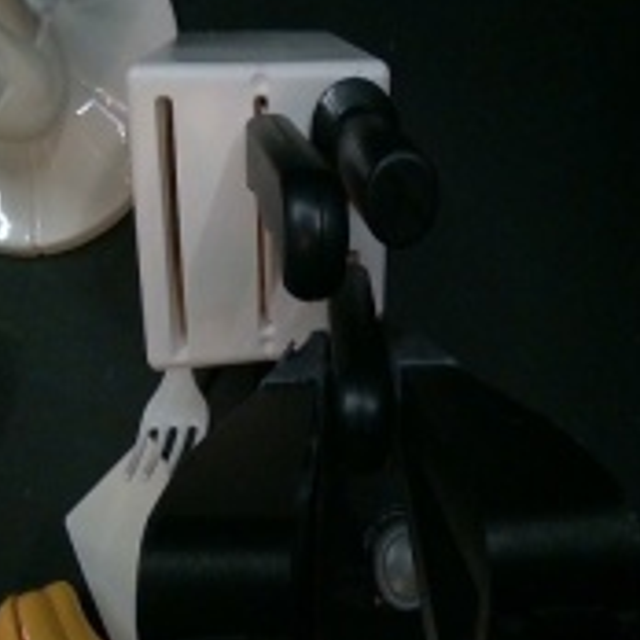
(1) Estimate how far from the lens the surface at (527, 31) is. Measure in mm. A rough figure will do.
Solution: 289 mm.
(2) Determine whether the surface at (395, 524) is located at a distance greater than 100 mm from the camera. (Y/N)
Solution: Y.
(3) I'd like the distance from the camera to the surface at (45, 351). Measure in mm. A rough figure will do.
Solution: 258 mm.
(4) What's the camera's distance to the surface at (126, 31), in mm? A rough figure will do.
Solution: 259 mm.
